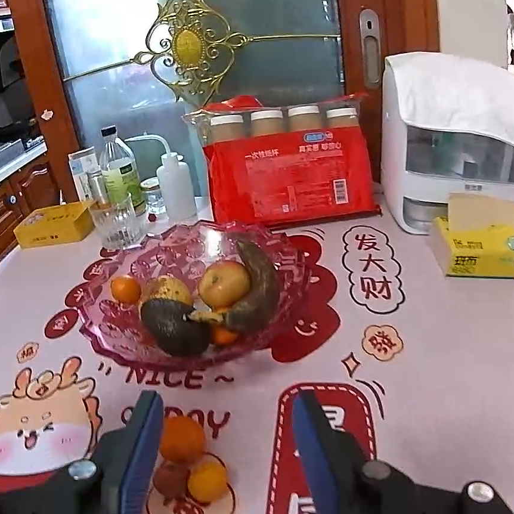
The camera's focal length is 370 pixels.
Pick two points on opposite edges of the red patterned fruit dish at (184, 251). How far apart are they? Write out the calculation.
Physical size ≈ 26.3 cm
Opposite edges: (80, 317), (309, 275)
Apparent size = √((309 - 80)² + (317 - 275)²) = 233 px
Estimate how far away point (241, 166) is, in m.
0.550
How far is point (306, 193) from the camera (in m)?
0.571
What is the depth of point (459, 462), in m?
0.266
